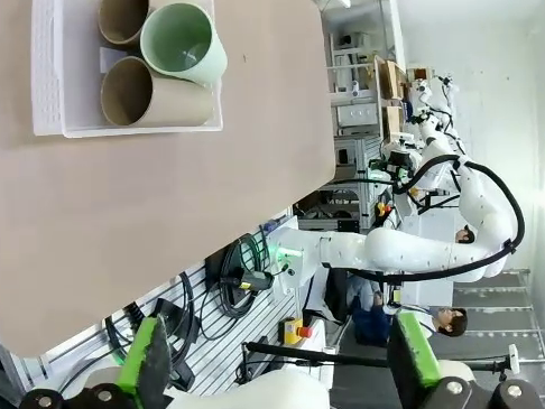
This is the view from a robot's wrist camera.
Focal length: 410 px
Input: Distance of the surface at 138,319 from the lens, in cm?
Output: about 69.0 centimeters
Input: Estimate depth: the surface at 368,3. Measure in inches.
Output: about 151.6 inches
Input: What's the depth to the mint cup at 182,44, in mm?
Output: about 481 millimeters
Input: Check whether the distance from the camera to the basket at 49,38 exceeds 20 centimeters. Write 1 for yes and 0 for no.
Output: 1
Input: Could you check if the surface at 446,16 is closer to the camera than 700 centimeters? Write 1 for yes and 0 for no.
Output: 1
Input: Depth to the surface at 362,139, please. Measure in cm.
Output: about 283.4 centimeters
